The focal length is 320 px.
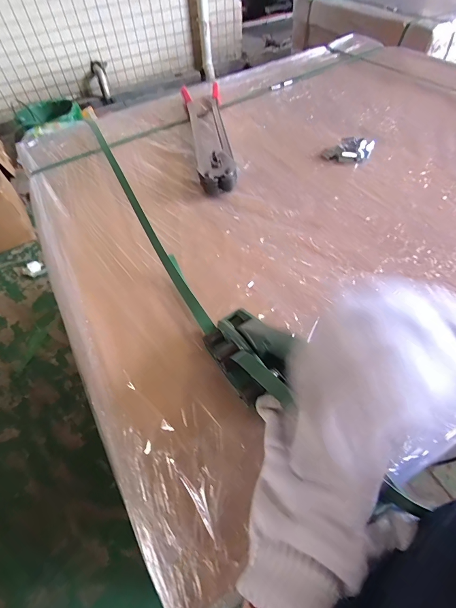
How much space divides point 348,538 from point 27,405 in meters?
1.550

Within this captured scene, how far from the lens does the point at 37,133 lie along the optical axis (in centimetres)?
227.9

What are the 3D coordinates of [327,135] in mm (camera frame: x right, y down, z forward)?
(232, -394, 745)

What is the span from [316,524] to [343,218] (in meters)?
0.474

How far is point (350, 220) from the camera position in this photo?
564 millimetres

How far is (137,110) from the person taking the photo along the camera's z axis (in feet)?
3.073

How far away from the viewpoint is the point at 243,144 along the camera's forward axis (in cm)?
75.4

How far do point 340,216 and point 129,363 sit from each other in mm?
436

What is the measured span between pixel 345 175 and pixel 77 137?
682 mm

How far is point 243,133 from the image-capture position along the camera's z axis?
30.54 inches

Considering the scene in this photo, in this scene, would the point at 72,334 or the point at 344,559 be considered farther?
the point at 72,334

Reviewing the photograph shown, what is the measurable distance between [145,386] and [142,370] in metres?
0.024

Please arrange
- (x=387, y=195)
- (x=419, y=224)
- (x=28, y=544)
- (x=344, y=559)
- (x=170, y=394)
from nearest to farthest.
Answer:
(x=344, y=559) < (x=170, y=394) < (x=419, y=224) < (x=387, y=195) < (x=28, y=544)

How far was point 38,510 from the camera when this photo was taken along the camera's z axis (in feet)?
3.752

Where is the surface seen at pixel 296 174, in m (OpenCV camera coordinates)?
(0.143, -0.272, 0.670)

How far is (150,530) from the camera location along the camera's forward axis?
30.2 centimetres

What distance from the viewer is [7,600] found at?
100.0 centimetres

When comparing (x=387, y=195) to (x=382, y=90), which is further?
(x=382, y=90)

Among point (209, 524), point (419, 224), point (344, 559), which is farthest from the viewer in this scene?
point (419, 224)

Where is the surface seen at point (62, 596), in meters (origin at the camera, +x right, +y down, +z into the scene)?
(-0.526, 0.928, 1.013)

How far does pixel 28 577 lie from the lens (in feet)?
3.383

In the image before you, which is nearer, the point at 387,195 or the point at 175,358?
the point at 175,358

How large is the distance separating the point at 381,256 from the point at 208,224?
0.980ft
